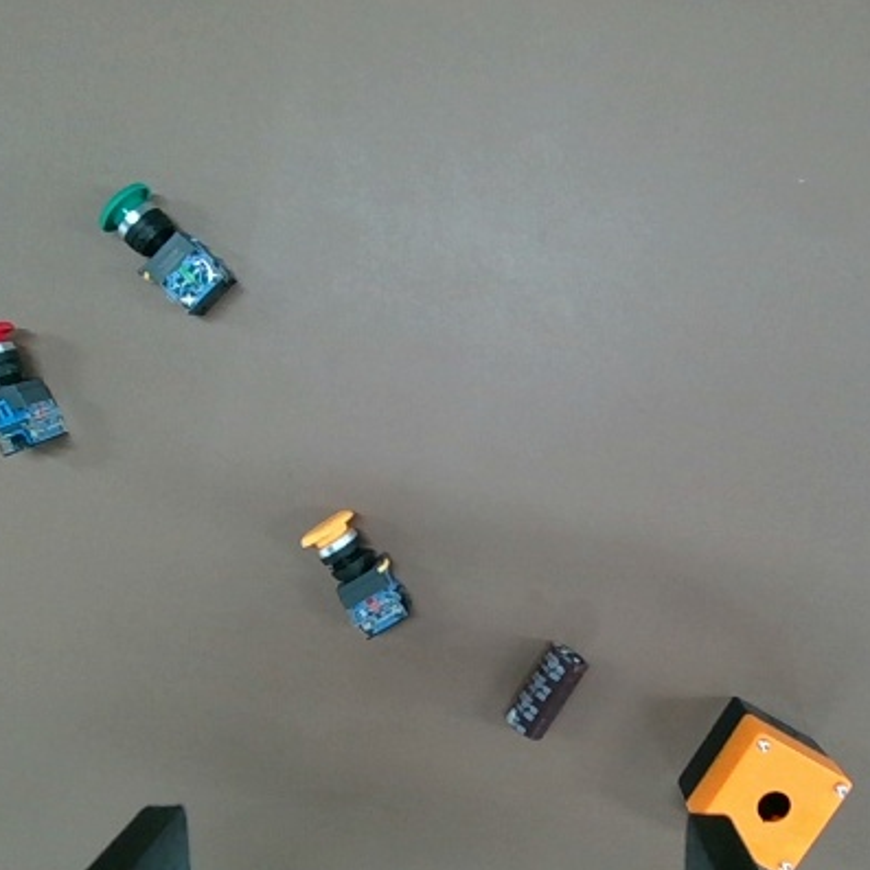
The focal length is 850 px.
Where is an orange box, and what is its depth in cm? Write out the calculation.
Position in the image: (761, 774)
Edges: (702, 743), (822, 827)
Apparent size = sqrt((822 - 702)^2 + (827 - 743)^2) = 146 px
Real size: about 9.1 cm
Distance from the camera = focal length * real size / apparent size = 850 * 9.1 / 146 = 53.0 cm
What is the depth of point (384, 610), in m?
0.553
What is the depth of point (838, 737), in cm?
59.6
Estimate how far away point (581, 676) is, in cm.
57.0
